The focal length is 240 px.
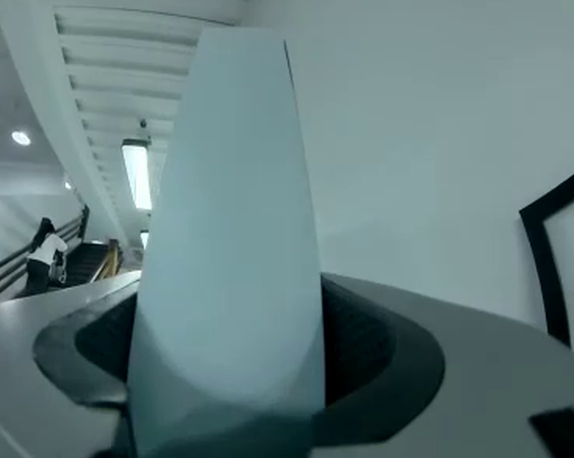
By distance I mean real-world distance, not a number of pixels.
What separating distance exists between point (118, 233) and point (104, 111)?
2.586m

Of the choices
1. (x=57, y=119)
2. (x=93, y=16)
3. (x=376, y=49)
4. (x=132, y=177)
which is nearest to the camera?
(x=376, y=49)

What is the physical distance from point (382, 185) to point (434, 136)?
0.091 metres

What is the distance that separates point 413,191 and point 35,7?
63.90 inches

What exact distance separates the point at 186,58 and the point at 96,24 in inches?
24.63

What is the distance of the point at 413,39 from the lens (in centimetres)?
21.9

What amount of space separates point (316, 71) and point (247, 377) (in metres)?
0.491

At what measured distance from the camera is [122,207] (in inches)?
113.29

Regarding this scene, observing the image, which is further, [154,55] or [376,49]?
[154,55]

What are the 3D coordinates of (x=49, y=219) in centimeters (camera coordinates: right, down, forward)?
(-409.3, 14.2, 295.5)

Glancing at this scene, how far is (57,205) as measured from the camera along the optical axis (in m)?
3.377

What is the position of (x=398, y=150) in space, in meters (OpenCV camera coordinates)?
(0.141, -0.089, 0.278)

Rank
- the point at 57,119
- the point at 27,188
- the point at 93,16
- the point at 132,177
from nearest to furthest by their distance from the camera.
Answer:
the point at 93,16, the point at 57,119, the point at 132,177, the point at 27,188

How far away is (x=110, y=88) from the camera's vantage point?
116.8 centimetres

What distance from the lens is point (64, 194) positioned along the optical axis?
3.632 meters

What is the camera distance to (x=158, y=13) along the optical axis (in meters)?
0.802

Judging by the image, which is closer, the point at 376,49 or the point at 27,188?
the point at 376,49

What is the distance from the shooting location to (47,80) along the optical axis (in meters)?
0.742

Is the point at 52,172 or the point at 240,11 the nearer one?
the point at 240,11

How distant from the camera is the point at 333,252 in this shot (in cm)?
40.6

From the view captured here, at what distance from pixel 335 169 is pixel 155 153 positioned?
2.125 m

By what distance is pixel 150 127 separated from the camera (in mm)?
1623

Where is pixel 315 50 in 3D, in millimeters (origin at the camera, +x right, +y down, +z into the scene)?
(75, -355, 398)
